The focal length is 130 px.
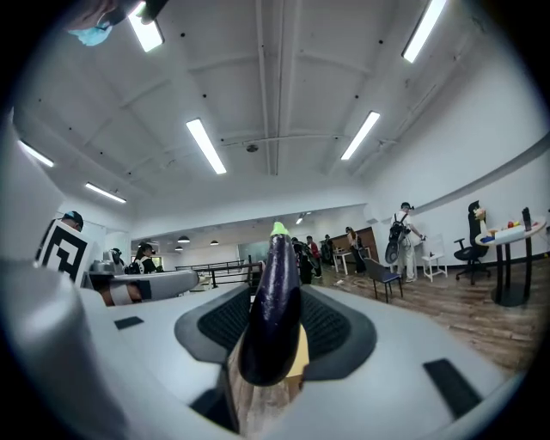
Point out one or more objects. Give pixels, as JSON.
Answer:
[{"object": "eggplant", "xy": [271, 314]}]

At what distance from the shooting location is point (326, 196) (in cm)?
376.2

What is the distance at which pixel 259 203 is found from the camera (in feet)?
11.916

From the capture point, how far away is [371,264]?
5.951 ft

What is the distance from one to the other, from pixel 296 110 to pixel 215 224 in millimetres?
3388

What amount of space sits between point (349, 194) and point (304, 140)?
7.302ft

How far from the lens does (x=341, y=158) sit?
2.543 meters

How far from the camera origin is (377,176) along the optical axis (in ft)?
10.525

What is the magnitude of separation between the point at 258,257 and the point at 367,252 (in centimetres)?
503.2

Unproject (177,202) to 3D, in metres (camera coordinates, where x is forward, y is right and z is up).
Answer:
(3.528, -3.200, 0.619)

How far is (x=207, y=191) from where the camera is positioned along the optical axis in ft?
11.943

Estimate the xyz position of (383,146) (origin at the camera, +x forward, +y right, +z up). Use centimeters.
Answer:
(253.0, 278.4, 196.9)

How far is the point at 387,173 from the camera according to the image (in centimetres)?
284.1

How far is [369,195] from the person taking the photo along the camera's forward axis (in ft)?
12.140

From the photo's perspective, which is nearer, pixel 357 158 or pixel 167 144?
pixel 167 144

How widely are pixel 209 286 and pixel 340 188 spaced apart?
15.842ft

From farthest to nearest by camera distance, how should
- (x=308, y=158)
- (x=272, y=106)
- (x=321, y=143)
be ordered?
(x=308, y=158) > (x=321, y=143) > (x=272, y=106)

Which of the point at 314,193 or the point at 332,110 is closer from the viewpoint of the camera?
the point at 332,110
